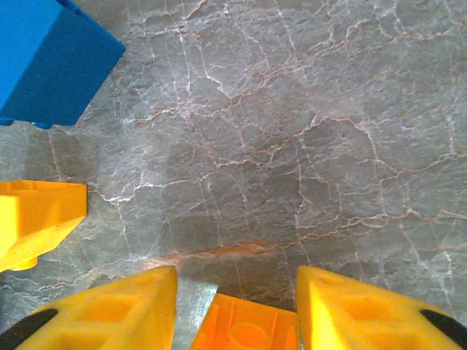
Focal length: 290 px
Prompt: If a bug swapped left and right in a detector, which object would it wrongly call the right one, the blue lego near (47, 61) or the orange lego near (252, 330)?
Response: the blue lego

Prompt: If y grows downward from the top of the photo, does the orange lego near (252, 330) have a bigger y than the blue lego near (47, 61)?
Response: yes

Prompt: Someone who gets it wrong says the blue lego near (47, 61) is on which side of the gripper in the camera view, left or right?
Response: right

